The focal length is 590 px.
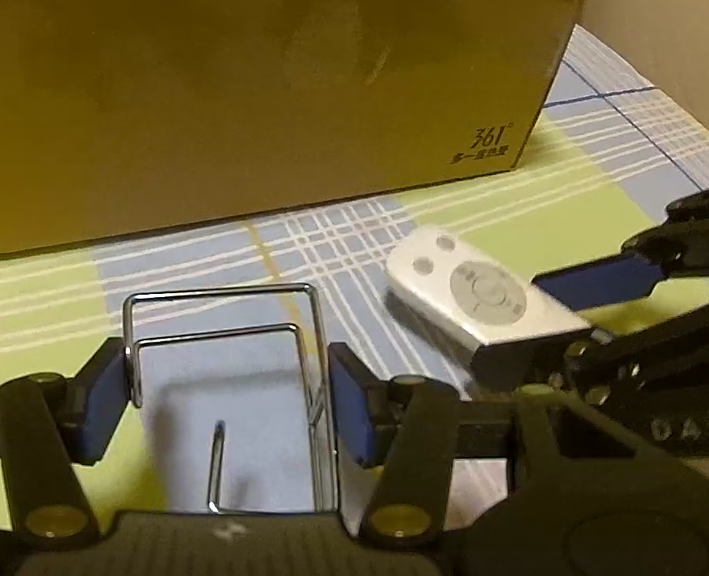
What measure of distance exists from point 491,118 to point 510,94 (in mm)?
16

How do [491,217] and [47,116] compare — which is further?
[491,217]

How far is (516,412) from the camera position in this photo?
9.9 centimetres

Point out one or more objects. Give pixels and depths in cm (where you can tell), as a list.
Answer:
- cardboard box (167, 90): 18.6 cm
- bent wire rack (222, 318)

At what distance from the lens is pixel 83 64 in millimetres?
163

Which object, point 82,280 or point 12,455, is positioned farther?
point 82,280

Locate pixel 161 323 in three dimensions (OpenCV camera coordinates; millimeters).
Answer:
(-73, 15, 217)

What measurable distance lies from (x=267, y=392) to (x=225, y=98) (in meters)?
0.107

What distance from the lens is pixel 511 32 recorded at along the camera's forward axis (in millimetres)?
231

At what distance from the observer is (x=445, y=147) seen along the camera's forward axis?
0.276 meters

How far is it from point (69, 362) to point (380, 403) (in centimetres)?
13.9

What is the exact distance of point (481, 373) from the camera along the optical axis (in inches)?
8.15

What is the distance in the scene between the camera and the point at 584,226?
302mm

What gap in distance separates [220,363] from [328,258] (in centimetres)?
7.0

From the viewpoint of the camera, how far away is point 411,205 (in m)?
0.287

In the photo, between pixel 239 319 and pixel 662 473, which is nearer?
pixel 662 473

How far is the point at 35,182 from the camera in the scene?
0.631 feet

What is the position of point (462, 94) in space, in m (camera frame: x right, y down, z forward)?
(0.051, -0.085, 0.251)
